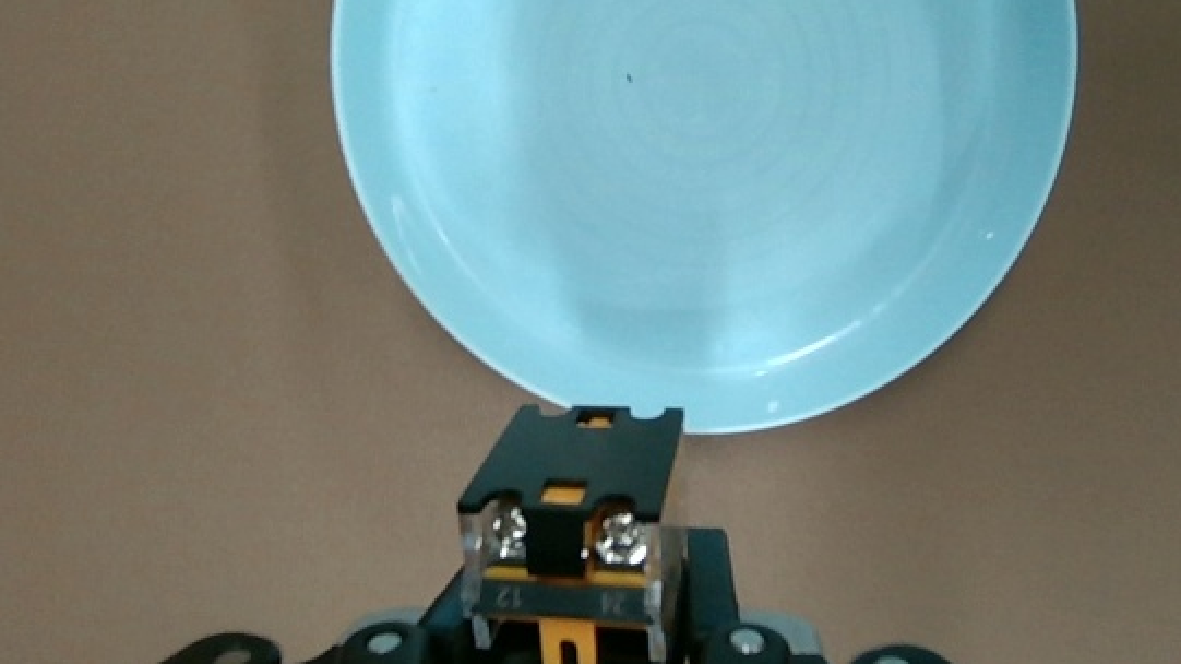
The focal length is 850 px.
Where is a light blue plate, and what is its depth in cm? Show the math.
Position in the image: (701, 46)
Edge pixels: (337, 91), (1072, 91)
Apparent size = 1072 − 337 = 735 px
True size ≈ 18.3 cm
Distance from the camera = focal length × true size / apparent size = 850 × 18.3 / 735 = 21.2 cm
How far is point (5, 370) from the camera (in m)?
0.240
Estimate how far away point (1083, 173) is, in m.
0.233
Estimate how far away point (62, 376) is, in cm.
24.0
